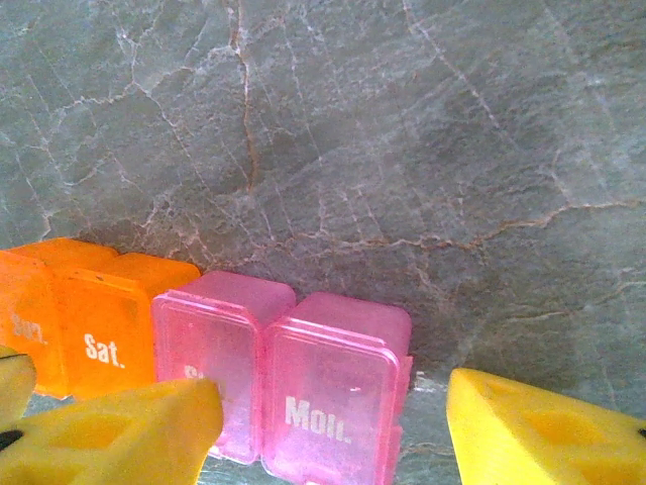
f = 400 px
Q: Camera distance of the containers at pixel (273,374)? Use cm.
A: It's about 8.2 cm away.
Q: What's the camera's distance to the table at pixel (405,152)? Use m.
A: Close to 0.084 m.
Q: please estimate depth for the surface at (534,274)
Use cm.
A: That's 8.1 cm.
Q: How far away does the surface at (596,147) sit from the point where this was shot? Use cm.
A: It's about 7.2 cm away.
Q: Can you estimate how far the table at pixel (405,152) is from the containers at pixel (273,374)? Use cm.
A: About 5.5 cm, straight-line.
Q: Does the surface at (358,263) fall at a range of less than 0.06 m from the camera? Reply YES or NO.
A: NO
